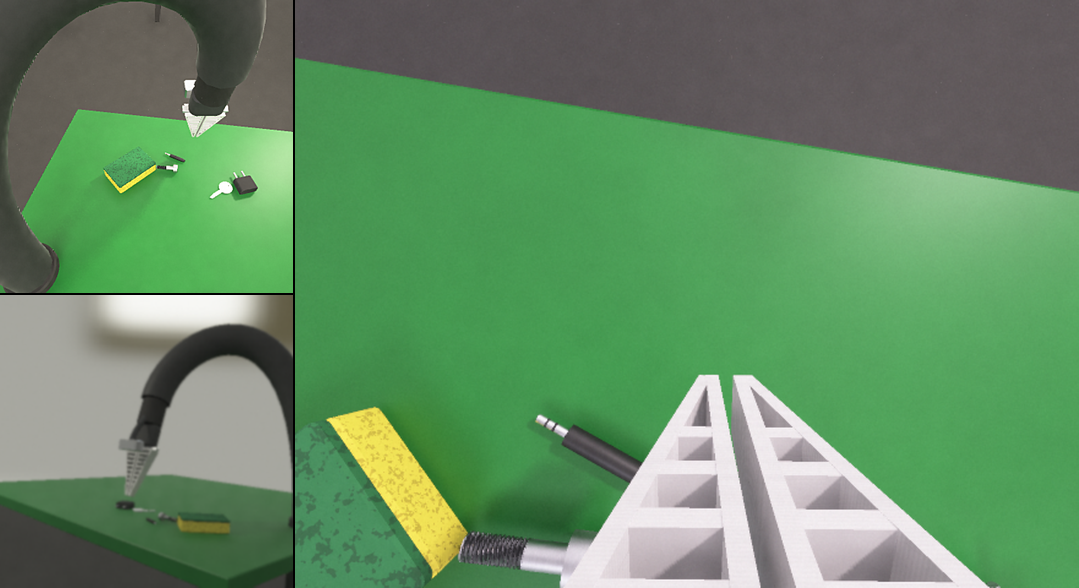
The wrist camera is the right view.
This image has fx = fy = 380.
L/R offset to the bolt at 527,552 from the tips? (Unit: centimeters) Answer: Left 6.7 cm
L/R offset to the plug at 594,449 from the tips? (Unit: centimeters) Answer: Left 4.5 cm
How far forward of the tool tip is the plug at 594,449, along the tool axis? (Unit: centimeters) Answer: Around 3.7 cm
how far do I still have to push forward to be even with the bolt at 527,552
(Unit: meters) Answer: Around 0.021 m
